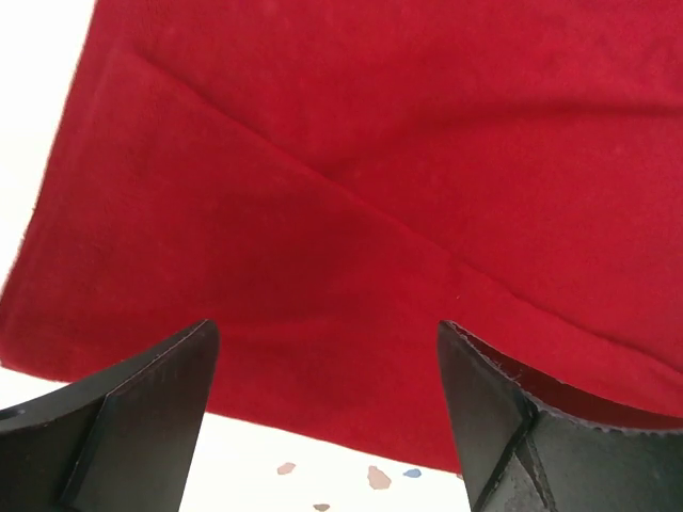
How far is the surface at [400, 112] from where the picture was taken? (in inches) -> 7.5
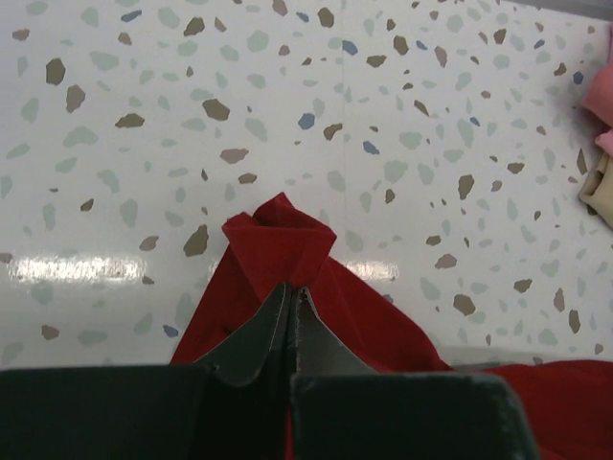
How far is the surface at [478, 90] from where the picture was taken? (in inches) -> 13.6
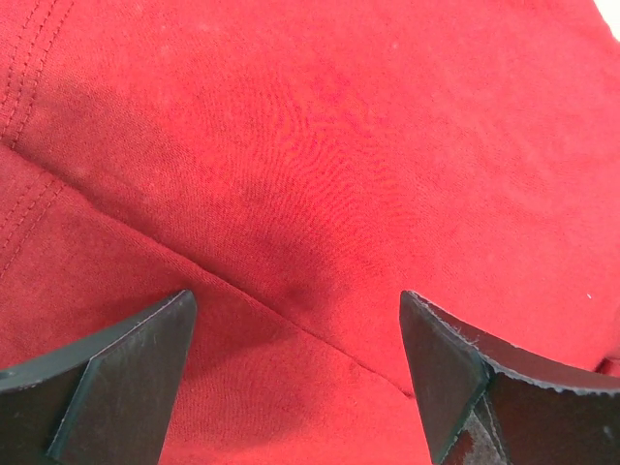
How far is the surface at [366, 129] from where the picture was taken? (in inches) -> 6.6
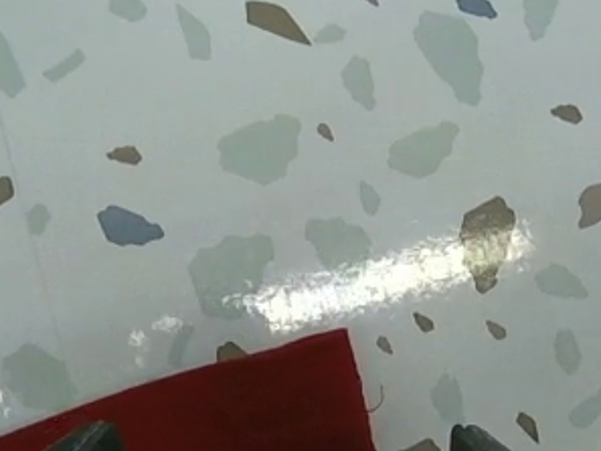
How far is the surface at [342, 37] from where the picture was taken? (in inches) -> 8.3
